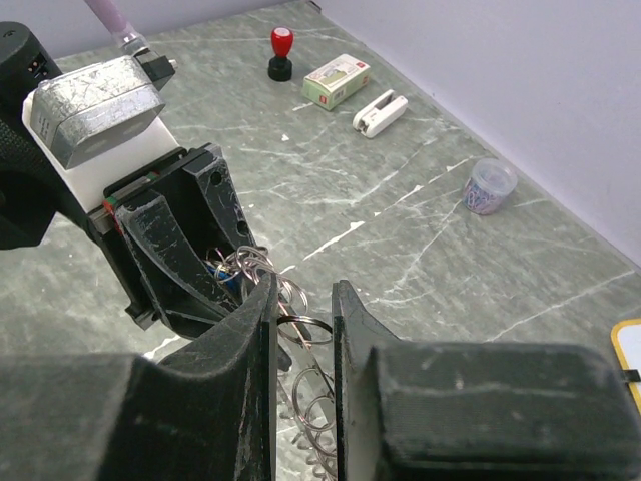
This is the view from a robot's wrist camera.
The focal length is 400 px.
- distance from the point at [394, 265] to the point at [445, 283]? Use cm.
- about 6.7 cm
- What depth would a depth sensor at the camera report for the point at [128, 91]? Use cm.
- about 15.6 cm
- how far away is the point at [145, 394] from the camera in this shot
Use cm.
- about 4.1 cm
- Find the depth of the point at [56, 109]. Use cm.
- about 14.5 cm
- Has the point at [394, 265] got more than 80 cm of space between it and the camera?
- no
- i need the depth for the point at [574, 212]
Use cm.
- about 59.6 cm
